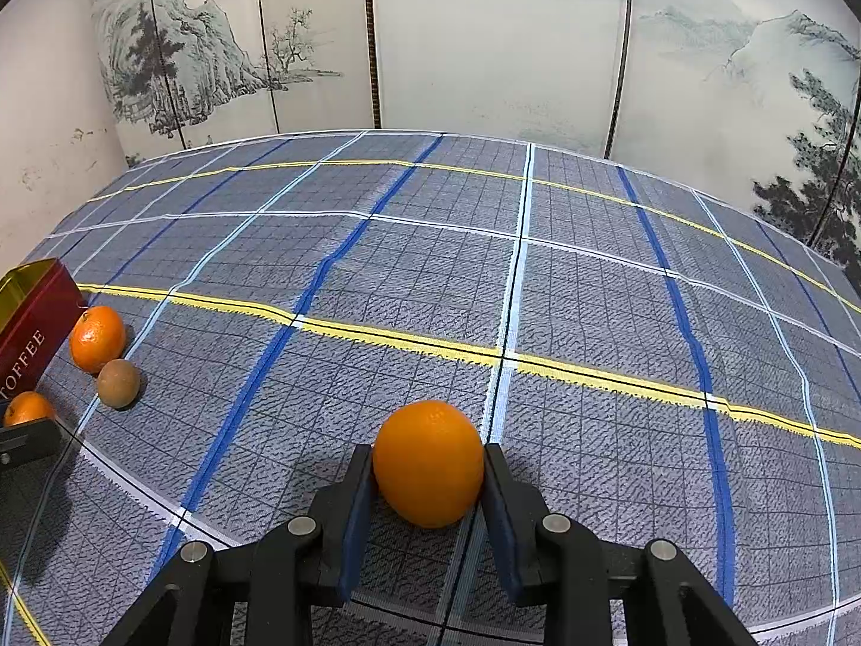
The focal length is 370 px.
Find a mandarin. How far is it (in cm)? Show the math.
Pixel: (428, 450)
Edge pixels: (372, 464), (483, 464)
Span in the image = 483 - 372 = 111 px
Real span ≈ 3.2 cm
Depth = focal length · real span / span in the image = 370 · 3.2 / 111 = 10.7 cm
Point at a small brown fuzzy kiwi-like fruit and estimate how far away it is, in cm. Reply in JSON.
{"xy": [120, 380], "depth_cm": 13.2}
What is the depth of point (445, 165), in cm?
30.6
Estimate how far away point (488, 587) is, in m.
0.099
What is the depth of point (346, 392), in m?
0.149
